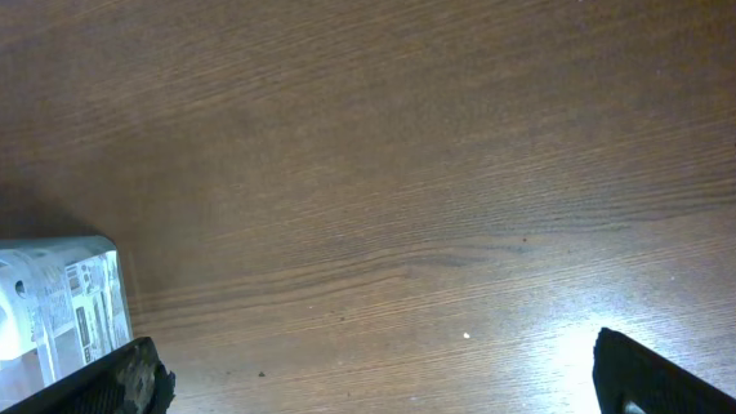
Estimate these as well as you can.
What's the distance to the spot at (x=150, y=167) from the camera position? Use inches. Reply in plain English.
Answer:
The estimated depth of the spot at (x=150, y=167) from the camera is 13.8 in.
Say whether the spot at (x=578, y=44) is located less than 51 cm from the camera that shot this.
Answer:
Yes.
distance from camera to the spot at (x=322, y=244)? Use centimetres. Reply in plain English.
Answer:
The spot at (x=322, y=244) has a depth from the camera of 34.6 cm.
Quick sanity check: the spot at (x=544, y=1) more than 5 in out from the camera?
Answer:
Yes.
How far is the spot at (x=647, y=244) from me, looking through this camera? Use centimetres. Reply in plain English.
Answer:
The spot at (x=647, y=244) appears at a camera distance of 32.1 cm.
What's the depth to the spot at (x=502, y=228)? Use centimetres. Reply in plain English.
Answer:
From the viewpoint of this photo, the spot at (x=502, y=228) is 33.0 cm away.
